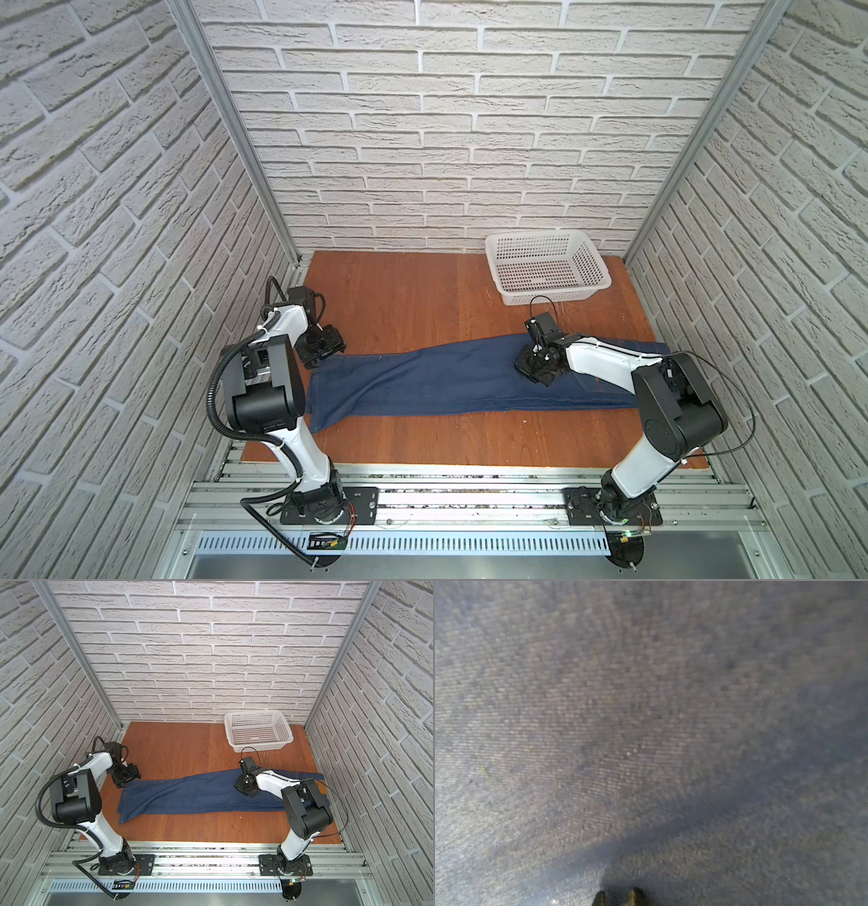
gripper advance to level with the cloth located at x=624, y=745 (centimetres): 0.9
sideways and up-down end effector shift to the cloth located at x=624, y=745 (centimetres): 0.3 right, 6.0 up
